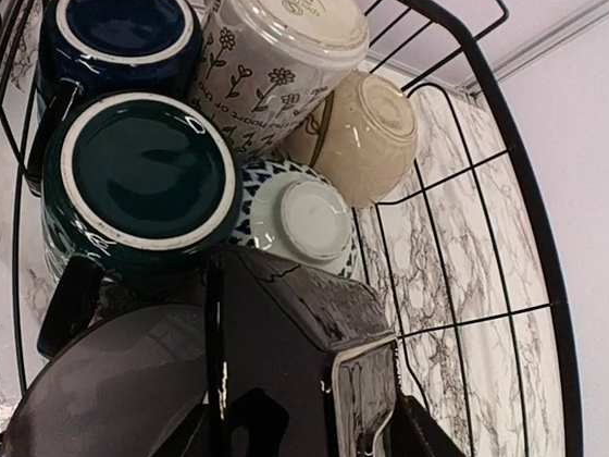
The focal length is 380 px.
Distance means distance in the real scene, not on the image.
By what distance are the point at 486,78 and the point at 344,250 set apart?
18.5 cm

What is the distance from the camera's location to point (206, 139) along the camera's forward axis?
5.74 inches

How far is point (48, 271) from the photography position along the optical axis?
0.187 m

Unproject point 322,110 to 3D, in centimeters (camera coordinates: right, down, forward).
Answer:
(1.3, -8.6, 26.6)

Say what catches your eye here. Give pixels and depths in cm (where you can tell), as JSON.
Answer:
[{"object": "glossy black square dish", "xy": [285, 353]}, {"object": "white floral mug", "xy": [285, 38], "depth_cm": 16.0}, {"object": "blue patterned bowl", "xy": [296, 218], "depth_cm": 21.0}, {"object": "dark-blue mug", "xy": [122, 27], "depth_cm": 14.4}, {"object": "grey round plate", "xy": [77, 408], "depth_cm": 9.7}, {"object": "dark teal mug", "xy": [145, 178], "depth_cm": 12.7}]

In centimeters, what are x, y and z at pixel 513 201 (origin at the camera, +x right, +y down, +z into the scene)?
(35.0, -4.5, 56.0)

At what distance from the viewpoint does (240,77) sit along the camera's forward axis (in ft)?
0.601

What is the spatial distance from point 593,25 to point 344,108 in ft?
1.829

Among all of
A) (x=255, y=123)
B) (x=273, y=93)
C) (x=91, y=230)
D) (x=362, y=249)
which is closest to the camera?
(x=91, y=230)

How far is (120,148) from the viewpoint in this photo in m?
0.124

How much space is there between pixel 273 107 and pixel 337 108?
0.079 metres

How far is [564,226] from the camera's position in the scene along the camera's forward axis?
527mm

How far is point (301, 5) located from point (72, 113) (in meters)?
0.120

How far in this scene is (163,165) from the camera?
0.435ft

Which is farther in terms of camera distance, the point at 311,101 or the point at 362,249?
the point at 362,249

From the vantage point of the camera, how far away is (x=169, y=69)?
152 mm

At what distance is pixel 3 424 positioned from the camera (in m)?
0.143

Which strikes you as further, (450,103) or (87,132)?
(450,103)
